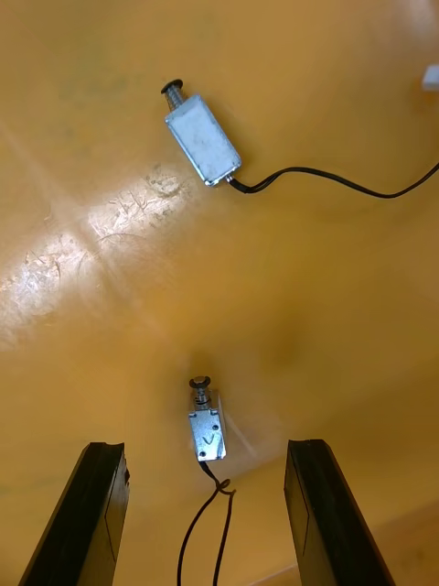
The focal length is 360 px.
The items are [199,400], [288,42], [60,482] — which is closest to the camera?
[288,42]

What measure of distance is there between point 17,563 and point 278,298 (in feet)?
0.521

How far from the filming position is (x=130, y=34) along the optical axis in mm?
95

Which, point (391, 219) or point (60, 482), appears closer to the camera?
point (391, 219)

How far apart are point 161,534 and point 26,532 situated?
0.056m

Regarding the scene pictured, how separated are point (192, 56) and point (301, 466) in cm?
11.0

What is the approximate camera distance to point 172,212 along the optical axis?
107mm

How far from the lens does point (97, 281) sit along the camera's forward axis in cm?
11.4

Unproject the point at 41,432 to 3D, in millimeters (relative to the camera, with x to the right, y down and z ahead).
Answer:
(-63, 55, 132)

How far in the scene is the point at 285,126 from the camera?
99 mm

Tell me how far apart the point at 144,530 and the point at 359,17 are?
18.8cm

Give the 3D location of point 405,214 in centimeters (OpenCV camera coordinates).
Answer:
(5.7, -2.0, 10.5)

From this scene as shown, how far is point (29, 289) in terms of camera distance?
116 mm

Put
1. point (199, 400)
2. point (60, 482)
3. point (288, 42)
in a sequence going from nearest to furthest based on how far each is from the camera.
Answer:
1. point (288, 42)
2. point (199, 400)
3. point (60, 482)

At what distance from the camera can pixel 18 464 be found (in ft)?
0.448

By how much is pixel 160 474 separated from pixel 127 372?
0.147 ft

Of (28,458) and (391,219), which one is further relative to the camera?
(28,458)

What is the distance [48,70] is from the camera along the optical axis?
0.098m

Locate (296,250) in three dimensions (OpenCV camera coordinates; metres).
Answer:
(0.026, -0.010, 0.109)

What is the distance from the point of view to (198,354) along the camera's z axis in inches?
4.73

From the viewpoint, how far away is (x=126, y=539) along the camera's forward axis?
14.6cm

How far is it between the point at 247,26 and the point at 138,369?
0.107 metres

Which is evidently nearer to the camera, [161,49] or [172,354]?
[161,49]
